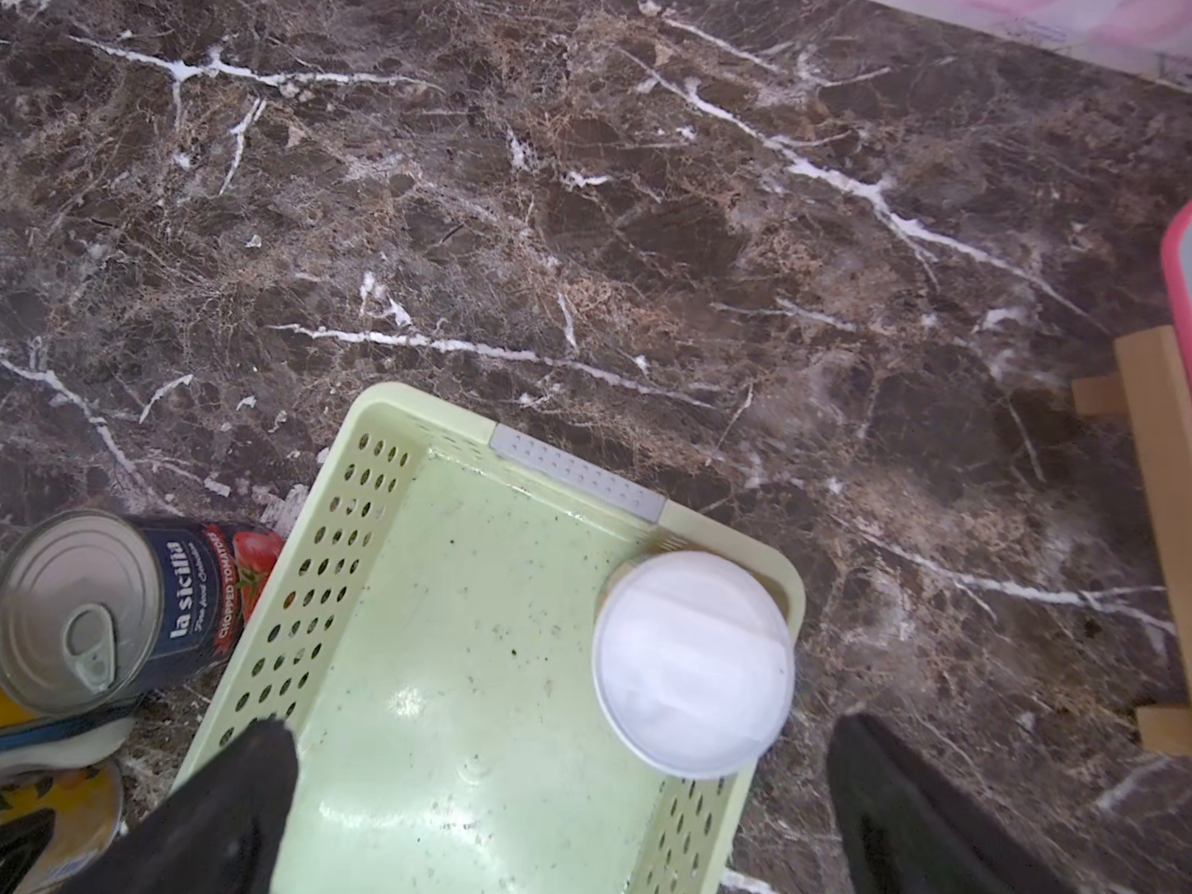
By my estimate, the basket is 29 centimetres from the camera.
A straight line from the white-lidded can at (x=695, y=670) to the basket at (x=475, y=807) would be 18 centimetres long.
From the image, the width of the white-lidded can at (x=695, y=670) is estimated at 6 centimetres.
